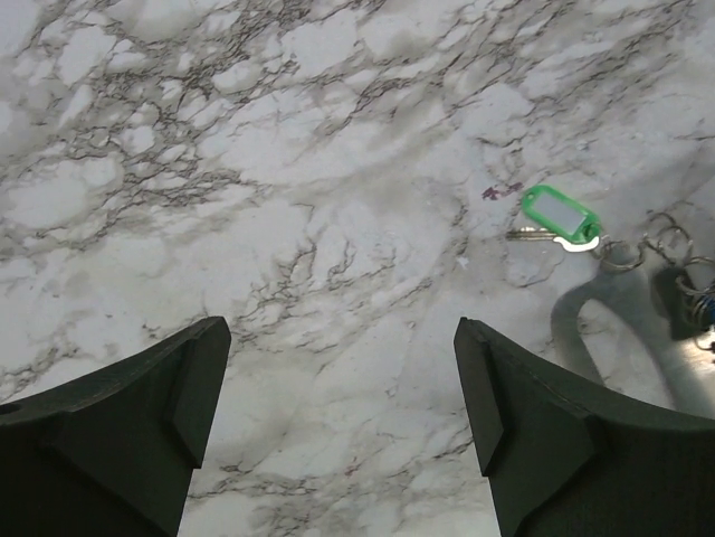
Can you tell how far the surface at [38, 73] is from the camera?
369 millimetres
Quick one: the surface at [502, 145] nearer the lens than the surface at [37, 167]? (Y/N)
Y
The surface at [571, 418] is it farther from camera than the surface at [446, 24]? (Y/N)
N
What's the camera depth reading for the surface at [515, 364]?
99 millimetres
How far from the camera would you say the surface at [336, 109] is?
305 millimetres
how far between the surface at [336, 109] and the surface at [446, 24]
92 millimetres
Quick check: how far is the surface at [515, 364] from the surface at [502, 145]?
214 millimetres
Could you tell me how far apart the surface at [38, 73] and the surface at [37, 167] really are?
82 millimetres
